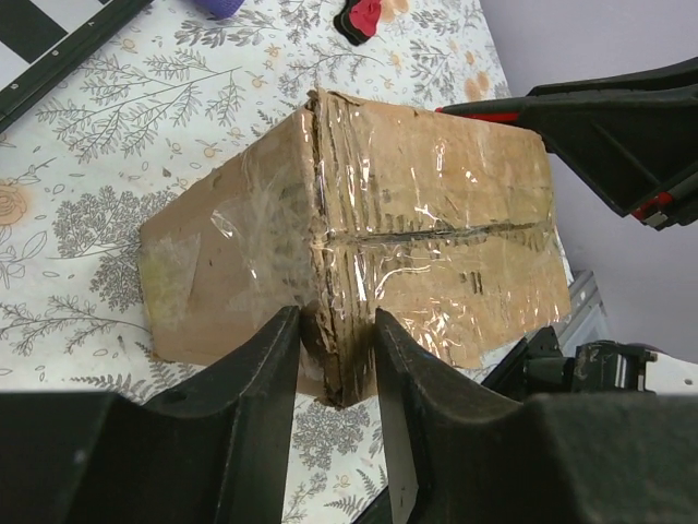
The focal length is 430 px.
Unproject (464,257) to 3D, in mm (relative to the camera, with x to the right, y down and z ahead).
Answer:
(52, -4, 182)

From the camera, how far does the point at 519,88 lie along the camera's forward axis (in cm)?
71.1

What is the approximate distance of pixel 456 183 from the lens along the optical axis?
181 millimetres

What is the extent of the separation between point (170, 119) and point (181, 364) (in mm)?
188

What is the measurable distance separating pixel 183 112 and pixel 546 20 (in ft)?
1.953

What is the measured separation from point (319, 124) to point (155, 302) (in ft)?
0.607

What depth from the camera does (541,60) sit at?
0.673 m

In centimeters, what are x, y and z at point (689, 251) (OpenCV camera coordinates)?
(52.4, -2.2, 63.4)

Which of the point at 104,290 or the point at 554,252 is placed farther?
the point at 104,290

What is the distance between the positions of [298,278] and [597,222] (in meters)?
0.719

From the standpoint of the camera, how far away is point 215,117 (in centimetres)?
35.7

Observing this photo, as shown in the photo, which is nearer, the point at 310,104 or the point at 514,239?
the point at 310,104

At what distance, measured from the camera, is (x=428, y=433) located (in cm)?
6.1

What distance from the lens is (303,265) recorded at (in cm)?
14.0

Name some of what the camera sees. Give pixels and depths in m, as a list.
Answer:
- box (436, 218): 0.170 m

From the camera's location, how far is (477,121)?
19.8 centimetres

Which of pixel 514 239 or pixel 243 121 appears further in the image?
pixel 243 121

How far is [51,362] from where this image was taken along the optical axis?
0.264 m
